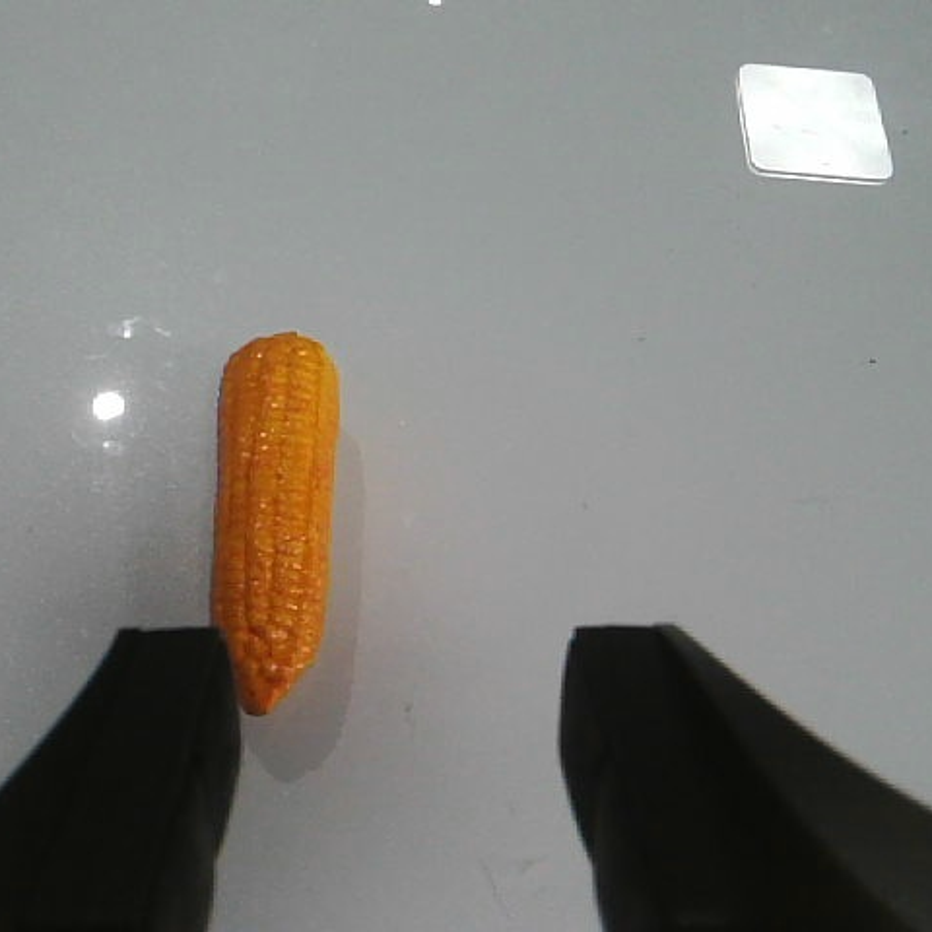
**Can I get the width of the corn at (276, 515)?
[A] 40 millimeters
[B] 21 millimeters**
A

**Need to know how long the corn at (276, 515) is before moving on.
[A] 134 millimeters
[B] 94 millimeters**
A

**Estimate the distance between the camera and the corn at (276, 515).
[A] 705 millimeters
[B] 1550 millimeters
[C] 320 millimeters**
C

